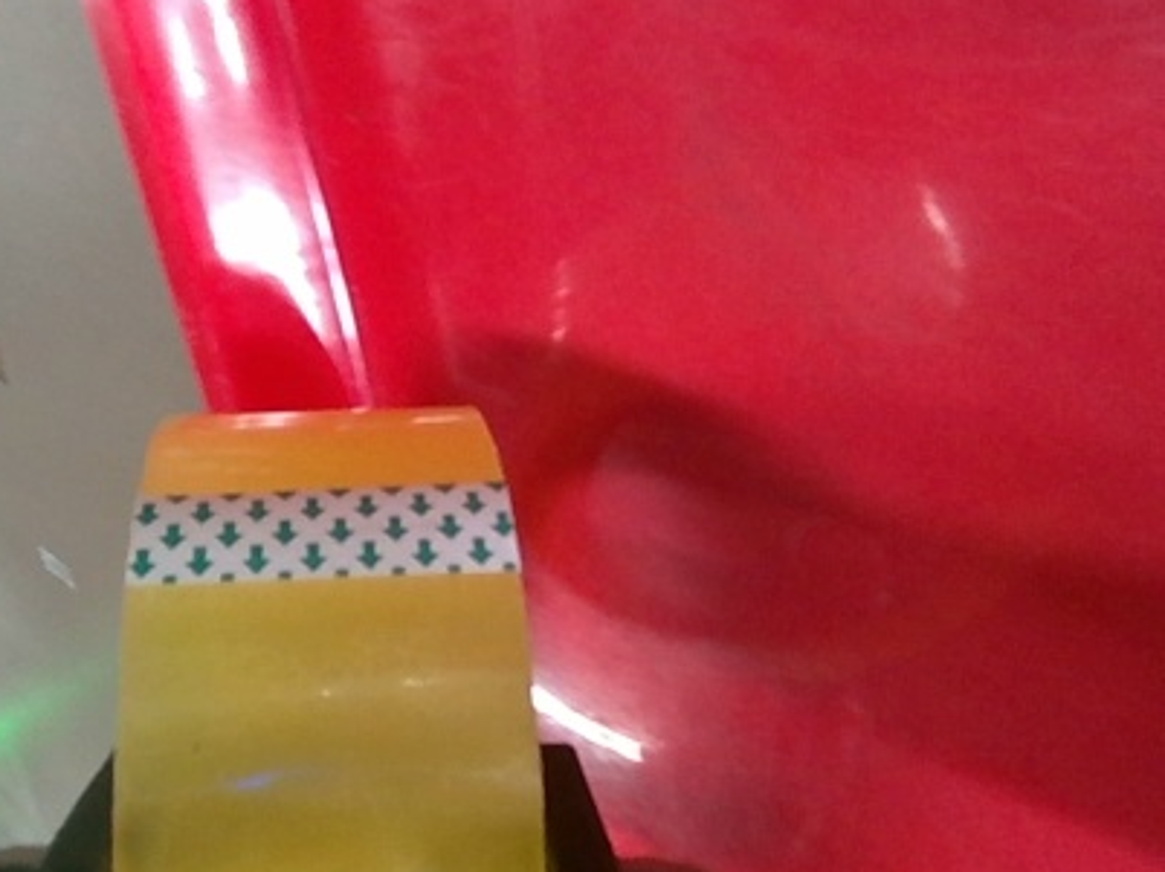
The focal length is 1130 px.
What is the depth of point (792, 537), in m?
0.176
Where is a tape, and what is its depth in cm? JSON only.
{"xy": [328, 815], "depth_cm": 12.0}
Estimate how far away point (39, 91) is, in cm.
32.0
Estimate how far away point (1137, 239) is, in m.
0.122
